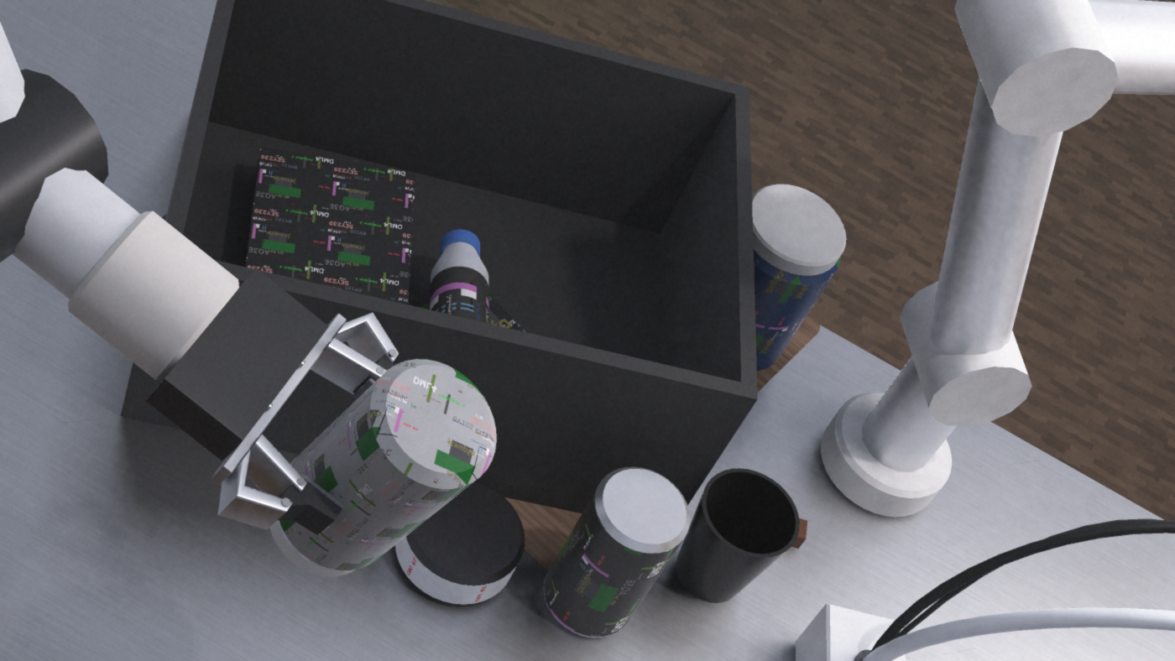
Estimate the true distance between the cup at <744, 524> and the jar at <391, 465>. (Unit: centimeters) 49 cm.
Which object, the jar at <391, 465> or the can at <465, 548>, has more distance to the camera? The can.
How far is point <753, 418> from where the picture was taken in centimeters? 153 cm.
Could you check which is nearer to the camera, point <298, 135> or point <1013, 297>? Point <1013, 297>.
